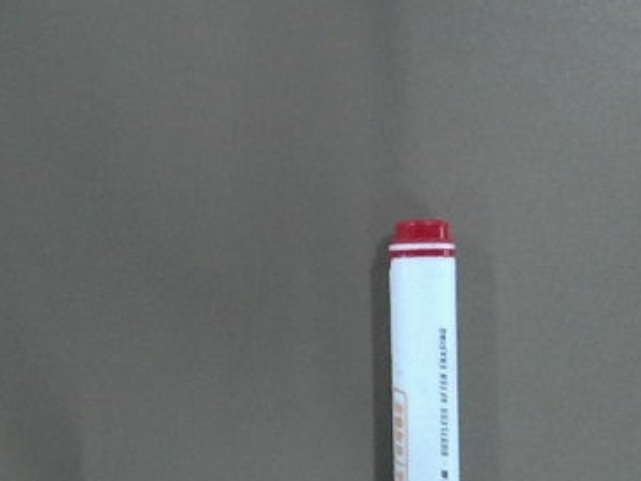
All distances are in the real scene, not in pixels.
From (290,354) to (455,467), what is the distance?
0.154ft

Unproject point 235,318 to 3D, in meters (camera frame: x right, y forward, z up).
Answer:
(-0.021, 0.199, -0.019)

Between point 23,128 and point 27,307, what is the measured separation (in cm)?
4.3

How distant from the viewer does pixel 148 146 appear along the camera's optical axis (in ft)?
0.660

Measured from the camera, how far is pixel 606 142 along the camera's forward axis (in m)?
0.202

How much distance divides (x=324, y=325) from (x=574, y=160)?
7.3 centimetres

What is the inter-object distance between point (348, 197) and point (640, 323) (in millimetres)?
77

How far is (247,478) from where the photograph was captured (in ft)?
0.646

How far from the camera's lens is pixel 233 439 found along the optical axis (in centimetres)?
19.7

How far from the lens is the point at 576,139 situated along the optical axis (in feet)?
0.663

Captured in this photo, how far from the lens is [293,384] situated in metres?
0.198

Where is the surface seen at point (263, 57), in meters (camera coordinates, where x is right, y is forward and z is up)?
(-0.014, 0.203, 0.045)

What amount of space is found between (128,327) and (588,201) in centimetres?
11.6

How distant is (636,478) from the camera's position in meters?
0.197

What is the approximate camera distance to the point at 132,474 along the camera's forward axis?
7.73 inches

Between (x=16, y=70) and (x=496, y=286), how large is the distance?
0.128 metres

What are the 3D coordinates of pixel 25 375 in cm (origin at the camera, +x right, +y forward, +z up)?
(-7.1, 19.8, -3.2)

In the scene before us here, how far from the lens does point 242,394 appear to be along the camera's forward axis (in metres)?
0.198
